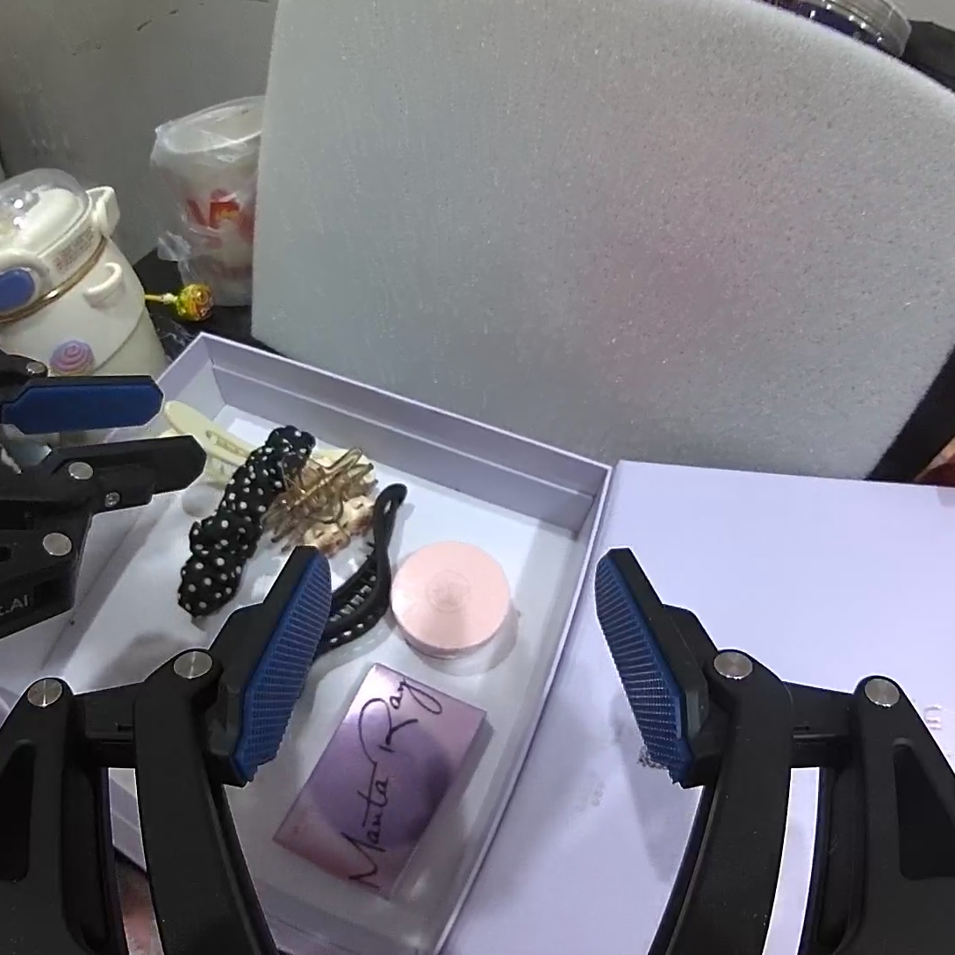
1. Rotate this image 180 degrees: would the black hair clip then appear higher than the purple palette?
No
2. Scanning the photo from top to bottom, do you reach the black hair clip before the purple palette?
Yes
